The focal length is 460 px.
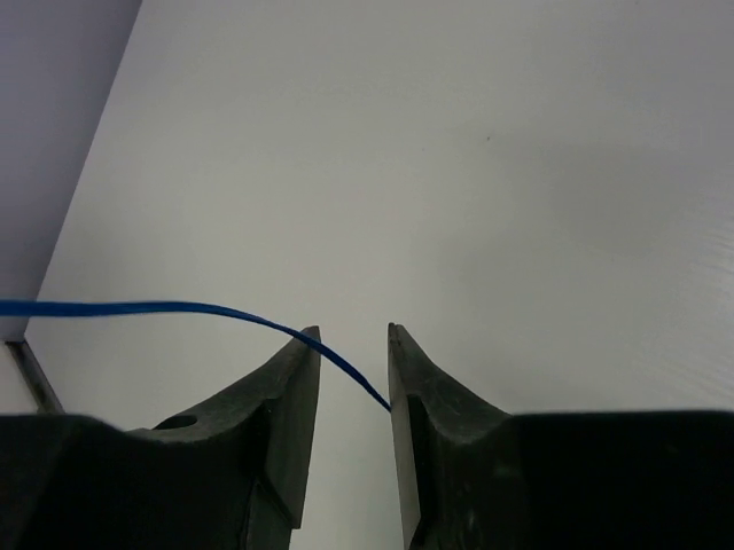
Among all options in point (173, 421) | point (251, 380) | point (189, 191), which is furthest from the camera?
point (189, 191)

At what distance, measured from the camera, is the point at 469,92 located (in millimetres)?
236

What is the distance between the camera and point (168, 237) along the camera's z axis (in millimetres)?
395

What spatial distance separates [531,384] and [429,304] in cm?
6.2

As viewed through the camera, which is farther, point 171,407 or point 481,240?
point 171,407

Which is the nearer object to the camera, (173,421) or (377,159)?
(173,421)

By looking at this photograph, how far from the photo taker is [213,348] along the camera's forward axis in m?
0.326

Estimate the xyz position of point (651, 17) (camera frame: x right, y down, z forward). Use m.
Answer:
(0.119, -0.110, 0.188)

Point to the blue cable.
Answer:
(172, 307)

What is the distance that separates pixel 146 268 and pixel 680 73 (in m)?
0.406

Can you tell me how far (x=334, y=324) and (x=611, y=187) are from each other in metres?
0.157

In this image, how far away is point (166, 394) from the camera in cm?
35.2

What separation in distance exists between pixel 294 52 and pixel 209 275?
180mm

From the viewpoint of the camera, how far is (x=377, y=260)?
252mm

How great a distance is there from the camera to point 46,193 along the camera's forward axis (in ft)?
1.900

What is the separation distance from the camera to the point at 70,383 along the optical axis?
1.507 feet

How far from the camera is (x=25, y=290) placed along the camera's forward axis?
603 millimetres

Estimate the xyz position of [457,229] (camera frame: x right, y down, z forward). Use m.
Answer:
(0.044, -0.024, 0.226)
